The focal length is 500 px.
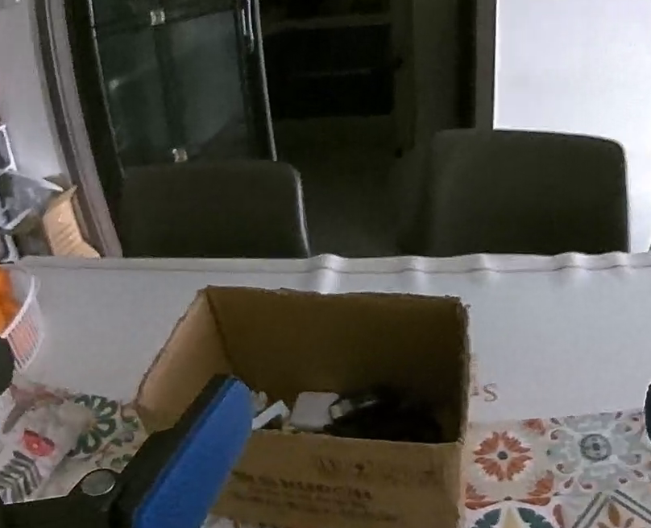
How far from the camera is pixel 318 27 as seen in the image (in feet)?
9.444

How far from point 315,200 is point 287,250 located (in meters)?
1.644

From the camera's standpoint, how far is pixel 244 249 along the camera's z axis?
0.803 m

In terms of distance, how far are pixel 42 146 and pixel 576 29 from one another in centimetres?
194.9

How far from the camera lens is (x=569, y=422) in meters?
0.429

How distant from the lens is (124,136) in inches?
70.45

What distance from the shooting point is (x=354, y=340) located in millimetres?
428

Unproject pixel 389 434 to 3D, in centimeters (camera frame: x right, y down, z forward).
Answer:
(5.1, 14.9, 41.4)

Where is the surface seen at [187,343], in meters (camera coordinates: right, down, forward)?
(-0.120, 0.067, 0.410)

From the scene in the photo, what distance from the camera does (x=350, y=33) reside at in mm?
2893

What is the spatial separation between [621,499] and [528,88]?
124.3 centimetres

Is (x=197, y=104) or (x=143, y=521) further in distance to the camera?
(x=197, y=104)

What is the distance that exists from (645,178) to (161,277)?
147.1cm

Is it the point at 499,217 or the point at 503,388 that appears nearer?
the point at 503,388

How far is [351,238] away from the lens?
81.36 inches

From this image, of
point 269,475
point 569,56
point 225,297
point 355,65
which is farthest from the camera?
point 355,65

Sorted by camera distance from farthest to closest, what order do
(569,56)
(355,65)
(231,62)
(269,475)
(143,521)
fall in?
(355,65) > (231,62) > (569,56) > (269,475) > (143,521)

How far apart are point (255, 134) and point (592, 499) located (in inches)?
60.32

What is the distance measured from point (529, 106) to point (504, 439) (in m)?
1.176

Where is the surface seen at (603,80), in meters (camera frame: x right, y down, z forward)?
(0.800, -0.548, 1.228)

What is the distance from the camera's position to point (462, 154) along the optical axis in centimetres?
82.3

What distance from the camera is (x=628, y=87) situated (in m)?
1.218

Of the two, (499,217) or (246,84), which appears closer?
(499,217)
